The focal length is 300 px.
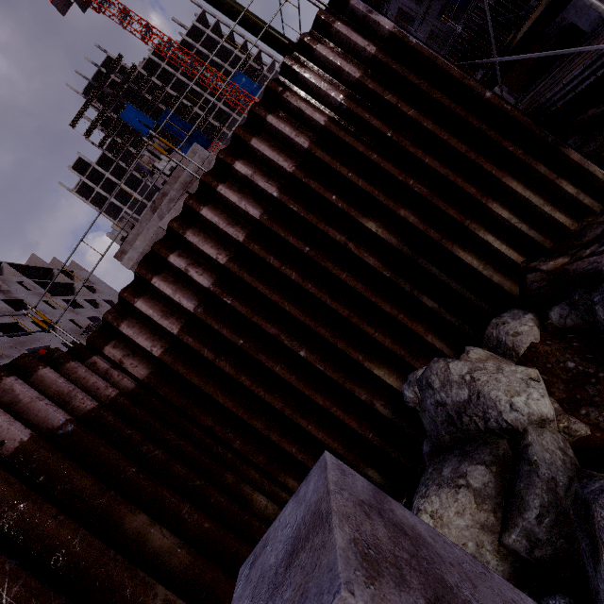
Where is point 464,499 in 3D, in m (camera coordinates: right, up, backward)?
(1.56, -1.89, -2.89)

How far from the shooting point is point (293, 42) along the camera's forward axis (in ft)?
20.8

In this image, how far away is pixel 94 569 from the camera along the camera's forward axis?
8.55 ft

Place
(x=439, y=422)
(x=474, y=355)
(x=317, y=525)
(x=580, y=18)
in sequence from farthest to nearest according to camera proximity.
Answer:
(x=580, y=18) > (x=474, y=355) > (x=439, y=422) > (x=317, y=525)

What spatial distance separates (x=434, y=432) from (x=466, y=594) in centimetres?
313

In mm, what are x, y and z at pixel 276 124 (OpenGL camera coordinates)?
(-438, 3113, -5285)

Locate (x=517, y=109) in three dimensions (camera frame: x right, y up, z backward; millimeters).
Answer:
(3833, 3413, -5367)

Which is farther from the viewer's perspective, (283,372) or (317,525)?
(283,372)

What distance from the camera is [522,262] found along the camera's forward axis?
5199 mm

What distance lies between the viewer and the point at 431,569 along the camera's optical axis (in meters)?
0.94

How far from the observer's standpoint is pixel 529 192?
525 cm

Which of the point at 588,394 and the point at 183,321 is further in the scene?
the point at 183,321

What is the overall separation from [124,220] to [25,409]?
6.46m

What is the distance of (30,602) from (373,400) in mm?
4478

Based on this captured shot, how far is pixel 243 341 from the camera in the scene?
5312 millimetres

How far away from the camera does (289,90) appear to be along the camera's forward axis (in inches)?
211

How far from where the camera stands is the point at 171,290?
532 centimetres

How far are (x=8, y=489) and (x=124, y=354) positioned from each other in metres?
2.87

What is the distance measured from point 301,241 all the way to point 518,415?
3.86 metres

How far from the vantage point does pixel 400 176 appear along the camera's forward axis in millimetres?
5258

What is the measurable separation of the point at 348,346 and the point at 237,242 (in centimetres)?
269

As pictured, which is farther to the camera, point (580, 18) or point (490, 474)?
point (580, 18)

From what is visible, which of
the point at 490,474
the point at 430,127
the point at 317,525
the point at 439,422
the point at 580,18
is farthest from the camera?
the point at 580,18
